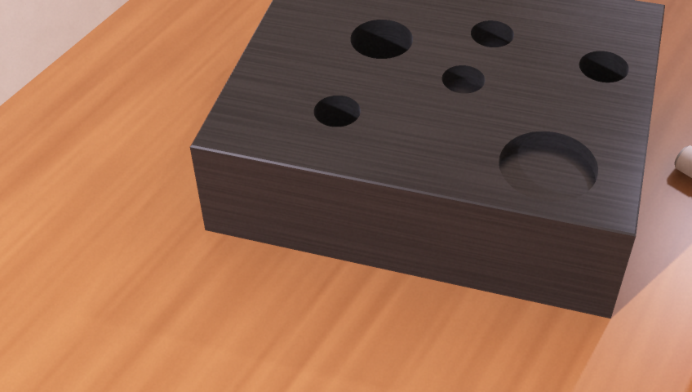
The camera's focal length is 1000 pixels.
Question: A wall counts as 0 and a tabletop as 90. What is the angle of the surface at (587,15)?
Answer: approximately 90 deg

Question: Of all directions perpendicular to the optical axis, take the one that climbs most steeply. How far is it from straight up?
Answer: approximately 47 deg

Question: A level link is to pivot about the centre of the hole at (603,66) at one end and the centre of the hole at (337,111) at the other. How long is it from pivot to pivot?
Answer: approximately 3 inches

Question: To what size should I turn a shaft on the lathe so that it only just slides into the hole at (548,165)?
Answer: approximately 1 inch

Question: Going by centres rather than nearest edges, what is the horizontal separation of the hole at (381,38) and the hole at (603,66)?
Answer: approximately 3 inches

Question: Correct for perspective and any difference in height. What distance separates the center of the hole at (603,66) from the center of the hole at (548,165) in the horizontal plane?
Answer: approximately 2 inches

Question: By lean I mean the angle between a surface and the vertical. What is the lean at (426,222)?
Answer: approximately 0 deg

